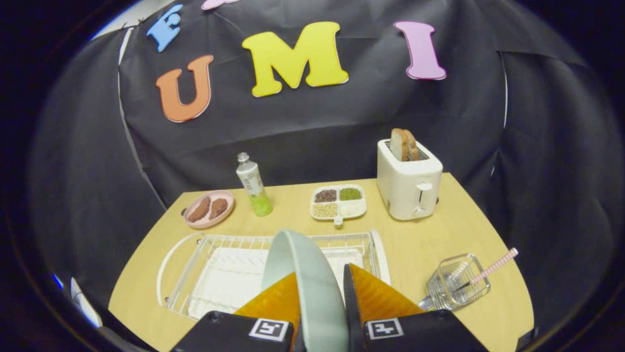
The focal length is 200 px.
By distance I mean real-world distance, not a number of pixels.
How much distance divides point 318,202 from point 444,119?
0.622 meters

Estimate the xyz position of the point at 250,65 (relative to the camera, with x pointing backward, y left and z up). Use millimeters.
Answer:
(-613, 238, 469)

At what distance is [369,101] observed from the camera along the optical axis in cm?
65.6

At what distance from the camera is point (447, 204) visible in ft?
1.615

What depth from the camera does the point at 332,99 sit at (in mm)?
666

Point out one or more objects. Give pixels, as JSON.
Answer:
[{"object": "white wire dish rack", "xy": [218, 271]}, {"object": "small wire basket", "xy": [456, 280]}, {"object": "pink-handled spoon", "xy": [491, 269]}, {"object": "pale grey-green round plate", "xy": [309, 308]}]

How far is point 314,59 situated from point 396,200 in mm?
593

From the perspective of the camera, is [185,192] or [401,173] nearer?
[401,173]

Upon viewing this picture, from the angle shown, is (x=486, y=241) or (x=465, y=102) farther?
(x=465, y=102)

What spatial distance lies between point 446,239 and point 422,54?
72.4 cm

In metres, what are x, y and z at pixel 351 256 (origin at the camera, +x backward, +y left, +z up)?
(-0.392, -0.080, -0.196)

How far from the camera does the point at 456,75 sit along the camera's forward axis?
1.792ft

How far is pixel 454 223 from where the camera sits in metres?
0.414

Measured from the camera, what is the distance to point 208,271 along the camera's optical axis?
1.283ft

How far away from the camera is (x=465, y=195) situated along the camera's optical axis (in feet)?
1.666

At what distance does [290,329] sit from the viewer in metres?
0.058

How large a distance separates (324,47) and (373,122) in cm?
37.2

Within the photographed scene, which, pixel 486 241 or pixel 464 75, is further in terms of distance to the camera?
pixel 464 75
